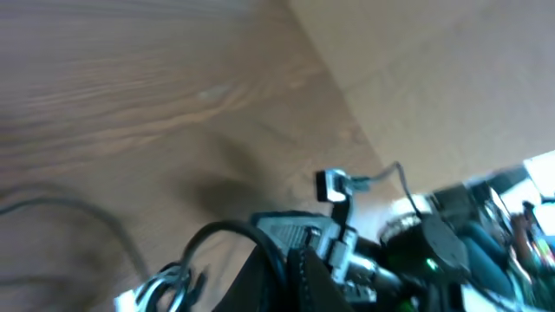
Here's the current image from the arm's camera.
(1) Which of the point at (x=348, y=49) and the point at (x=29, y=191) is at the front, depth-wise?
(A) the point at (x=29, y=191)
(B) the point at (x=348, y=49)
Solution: A
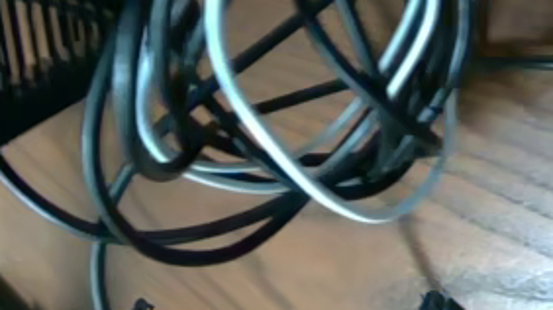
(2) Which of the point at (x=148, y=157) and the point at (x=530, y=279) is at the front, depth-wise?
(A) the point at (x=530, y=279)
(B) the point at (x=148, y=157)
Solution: B
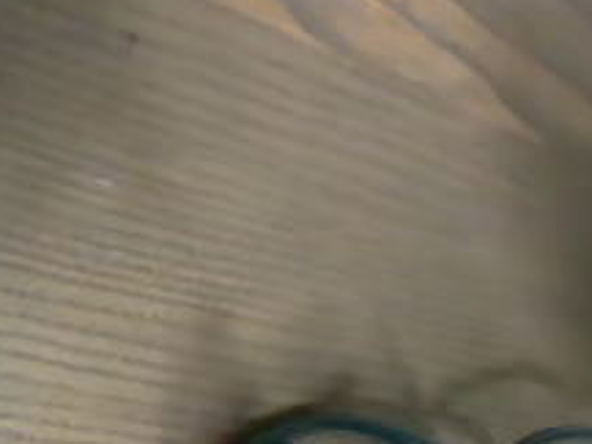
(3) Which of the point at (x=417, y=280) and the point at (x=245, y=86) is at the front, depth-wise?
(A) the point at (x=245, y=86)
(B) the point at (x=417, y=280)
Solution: A
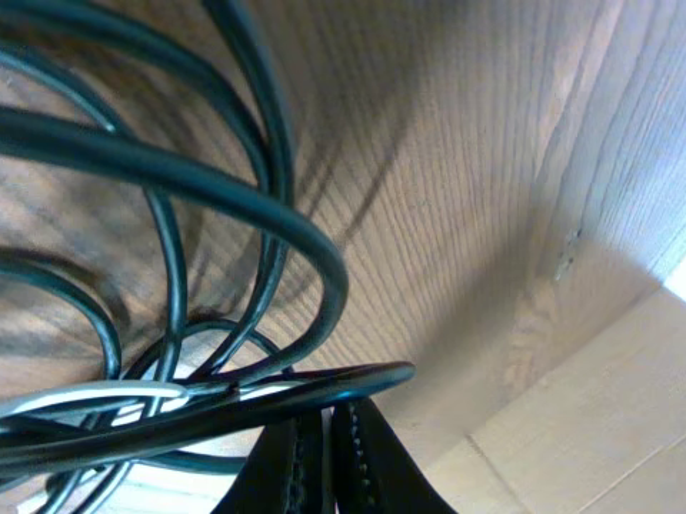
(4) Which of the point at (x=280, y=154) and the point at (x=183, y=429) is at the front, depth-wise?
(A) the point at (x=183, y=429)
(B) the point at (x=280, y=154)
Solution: A
